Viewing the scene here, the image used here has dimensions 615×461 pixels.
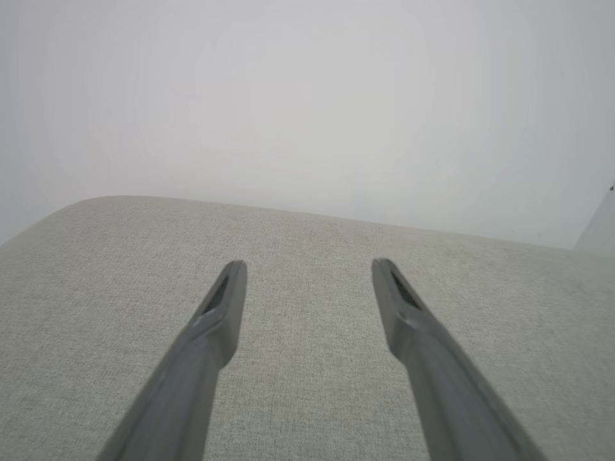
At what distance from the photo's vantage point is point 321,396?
0.231 meters

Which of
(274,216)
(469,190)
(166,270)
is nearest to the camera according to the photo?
(166,270)

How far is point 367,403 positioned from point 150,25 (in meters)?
0.615

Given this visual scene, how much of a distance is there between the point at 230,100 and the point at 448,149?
43.2 centimetres

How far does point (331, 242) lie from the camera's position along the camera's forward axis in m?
0.419

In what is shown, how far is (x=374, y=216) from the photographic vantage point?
68.4 cm

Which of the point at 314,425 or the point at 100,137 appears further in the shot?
the point at 100,137

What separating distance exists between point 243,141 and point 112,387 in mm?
472

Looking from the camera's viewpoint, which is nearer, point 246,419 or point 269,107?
point 246,419

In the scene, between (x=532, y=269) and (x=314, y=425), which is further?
(x=532, y=269)

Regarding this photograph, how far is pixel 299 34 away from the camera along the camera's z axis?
51.5 cm

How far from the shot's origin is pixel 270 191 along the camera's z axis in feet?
2.126

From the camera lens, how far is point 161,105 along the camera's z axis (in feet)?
1.851

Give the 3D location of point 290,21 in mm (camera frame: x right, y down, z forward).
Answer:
(-28, -347, 506)

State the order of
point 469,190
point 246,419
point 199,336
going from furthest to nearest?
point 469,190
point 246,419
point 199,336

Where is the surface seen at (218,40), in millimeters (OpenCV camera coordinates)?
(-150, -320, 517)

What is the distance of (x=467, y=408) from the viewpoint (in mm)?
59

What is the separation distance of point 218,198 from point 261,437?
51.2 cm

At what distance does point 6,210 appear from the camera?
2.131 feet

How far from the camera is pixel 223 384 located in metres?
0.230

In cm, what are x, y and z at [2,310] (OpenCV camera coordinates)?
(-26.6, 7.0, 27.1)

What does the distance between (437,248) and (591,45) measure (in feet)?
1.667

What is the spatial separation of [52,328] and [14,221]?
58.8 centimetres
